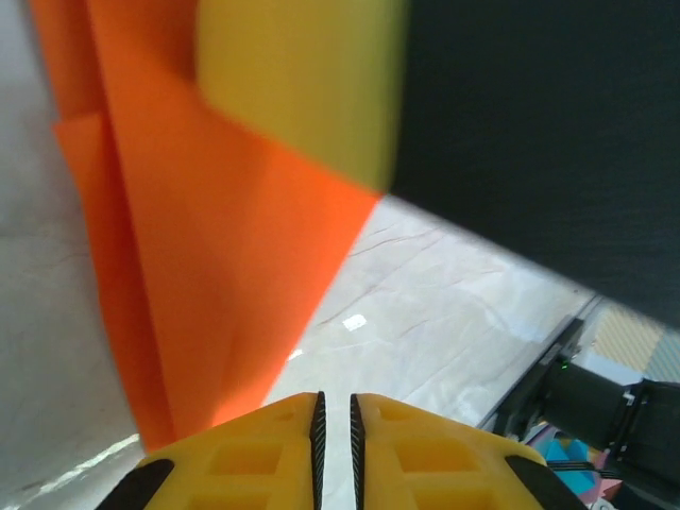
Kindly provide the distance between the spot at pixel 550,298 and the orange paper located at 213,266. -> 317 mm
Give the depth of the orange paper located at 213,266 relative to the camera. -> 84 mm
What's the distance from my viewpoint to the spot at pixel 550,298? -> 330 mm
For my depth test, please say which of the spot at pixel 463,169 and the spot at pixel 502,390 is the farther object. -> the spot at pixel 502,390
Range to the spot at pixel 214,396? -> 96 mm
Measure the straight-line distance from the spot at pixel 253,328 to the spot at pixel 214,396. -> 18 mm
